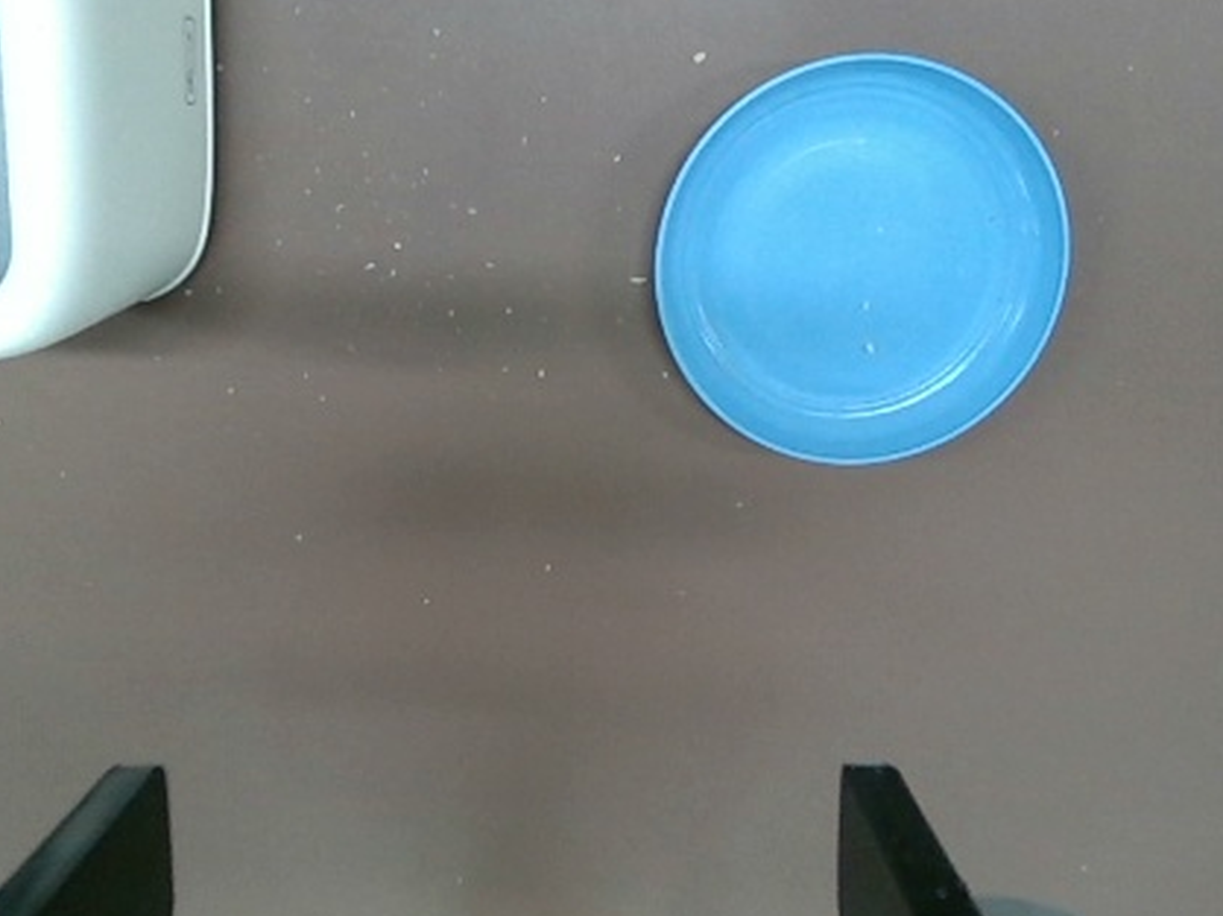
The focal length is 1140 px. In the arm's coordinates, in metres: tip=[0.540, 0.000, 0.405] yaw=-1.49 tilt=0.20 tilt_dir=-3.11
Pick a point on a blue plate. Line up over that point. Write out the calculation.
Blue plate: at (867, 229)
Where the gripper would land: (565, 250)
Gap right in the image ≈ 0.147 m
Gap up in the image ≈ 0.009 m
Image right, in the arm's axes = (cos(yaw), sin(yaw)) = (cos(-1.49), sin(-1.49)) = (0.081, -0.997)
Image up, in the arm's axes = (-sin(yaw), cos(yaw)) = (0.997, 0.081)
Move = gap right × image right + gap up × image up = 0.147 × (0.081, -0.997) + 0.009 × (0.997, 0.081) = (0.021, -0.146) m
Target = tip + move = (0.540, 0.000) + (0.021, -0.146) = (0.561, -0.146) m
Length of the move = √(0.021² + (-0.146)²) = 0.148 m
Already lined up (within 0.02 m)? 0.148 ≥ 0.02, so no
